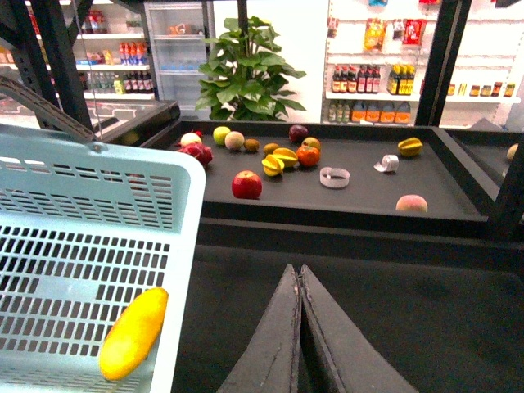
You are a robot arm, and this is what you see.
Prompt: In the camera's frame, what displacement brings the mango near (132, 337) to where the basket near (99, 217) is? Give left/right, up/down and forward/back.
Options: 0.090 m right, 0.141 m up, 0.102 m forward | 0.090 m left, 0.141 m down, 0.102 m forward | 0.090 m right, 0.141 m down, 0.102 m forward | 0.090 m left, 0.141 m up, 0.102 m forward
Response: 0.090 m left, 0.141 m up, 0.102 m forward

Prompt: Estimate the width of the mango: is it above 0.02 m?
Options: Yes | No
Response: Yes

